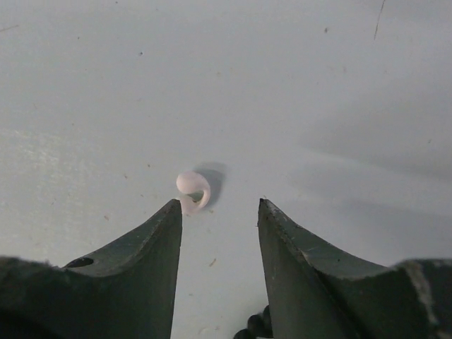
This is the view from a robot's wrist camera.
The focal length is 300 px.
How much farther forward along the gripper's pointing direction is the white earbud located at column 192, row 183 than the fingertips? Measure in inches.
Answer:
1.6 in
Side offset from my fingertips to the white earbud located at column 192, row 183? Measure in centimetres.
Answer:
1.8 cm left
